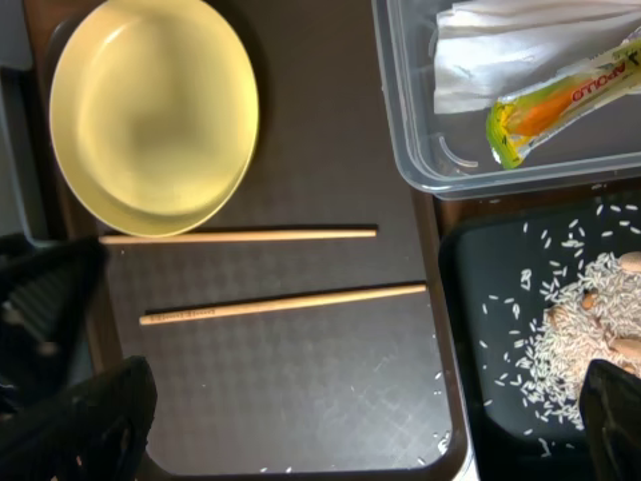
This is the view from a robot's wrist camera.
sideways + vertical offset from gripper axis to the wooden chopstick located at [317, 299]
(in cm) It's 3 cm to the left and 10 cm down.
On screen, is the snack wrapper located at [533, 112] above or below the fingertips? The snack wrapper located at [533, 112] appears above the fingertips in the photo.
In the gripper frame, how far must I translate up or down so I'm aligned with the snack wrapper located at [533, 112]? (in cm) The TCP, moving up or down in the gripper's own frame to center on the snack wrapper located at [533, 112], needs to go 3 cm up.
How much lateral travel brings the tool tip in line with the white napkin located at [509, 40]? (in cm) From here, 9 cm to the right.
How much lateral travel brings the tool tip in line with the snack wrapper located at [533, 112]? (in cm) From here, 10 cm to the right.
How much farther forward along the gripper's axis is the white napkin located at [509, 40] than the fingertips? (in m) Still 0.21 m.
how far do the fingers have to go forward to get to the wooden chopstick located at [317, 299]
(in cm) About 20 cm, forward only.
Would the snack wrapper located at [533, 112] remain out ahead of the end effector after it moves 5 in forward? yes
